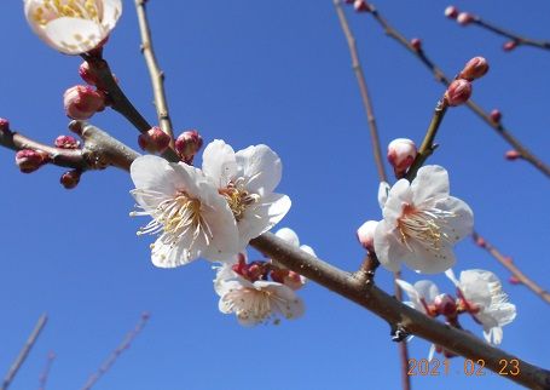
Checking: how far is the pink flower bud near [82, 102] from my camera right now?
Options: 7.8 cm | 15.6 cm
15.6 cm
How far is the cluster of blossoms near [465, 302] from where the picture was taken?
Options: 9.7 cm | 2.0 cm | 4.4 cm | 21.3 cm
21.3 cm
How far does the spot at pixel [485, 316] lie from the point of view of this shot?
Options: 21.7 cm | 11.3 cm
21.7 cm
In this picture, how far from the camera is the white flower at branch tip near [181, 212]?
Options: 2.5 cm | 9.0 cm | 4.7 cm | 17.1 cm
17.1 cm
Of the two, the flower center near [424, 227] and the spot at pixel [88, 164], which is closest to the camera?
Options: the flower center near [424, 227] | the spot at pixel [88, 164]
the spot at pixel [88, 164]
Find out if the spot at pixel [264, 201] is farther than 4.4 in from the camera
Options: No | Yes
Yes
